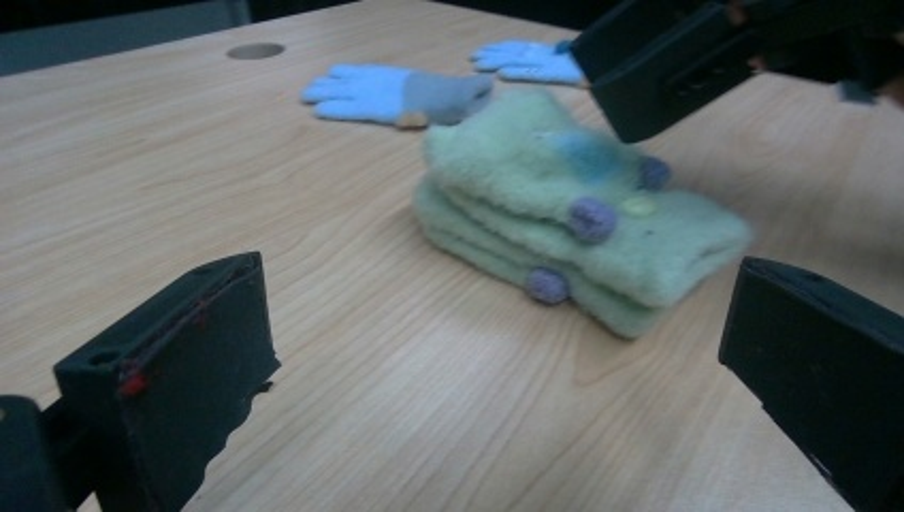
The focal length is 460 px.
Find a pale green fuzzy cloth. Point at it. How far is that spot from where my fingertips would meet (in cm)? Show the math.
Where the fingertips would meet: at (491, 287), depth ≈ 11.4 cm
Pale green fuzzy cloth: at (519, 163), depth ≈ 16.7 cm
Forward = object depth - fingertip depth = 16.7 - 11.4 = 5.3 cm
Right of the fingertips ≈ 1.5 cm
Down from the fingertips ≈ -4.1 cm
Total distance = √(forward² + right² + down²) = √(5.3² + 1.5² + (-4.1)²) = 6.9 cm
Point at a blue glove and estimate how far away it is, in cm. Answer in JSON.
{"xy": [525, 60], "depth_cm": 36.8}
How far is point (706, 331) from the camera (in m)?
0.17
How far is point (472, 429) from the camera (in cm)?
13.6
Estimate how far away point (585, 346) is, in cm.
16.0
